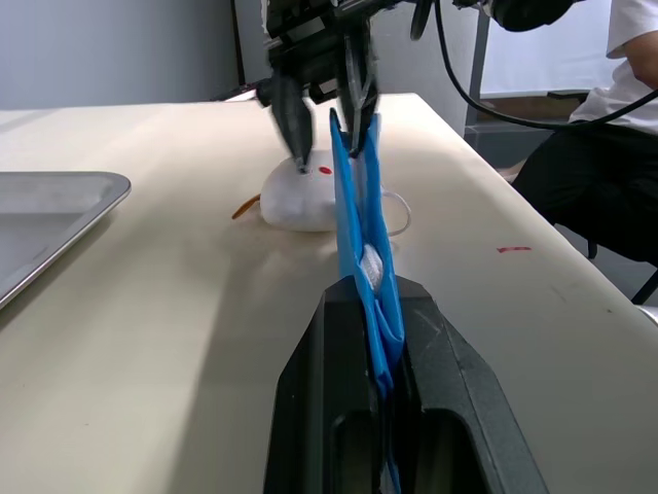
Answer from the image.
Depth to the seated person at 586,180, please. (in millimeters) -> Its depth is about 932 mm.
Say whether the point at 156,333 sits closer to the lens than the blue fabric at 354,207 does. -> No.
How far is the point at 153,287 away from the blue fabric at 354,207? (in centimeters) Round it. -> Roughly 16 cm.
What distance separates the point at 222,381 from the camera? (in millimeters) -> I'd estimate 161 mm.
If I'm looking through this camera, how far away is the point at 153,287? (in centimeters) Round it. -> About 22 cm.
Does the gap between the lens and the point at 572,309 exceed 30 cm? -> No.
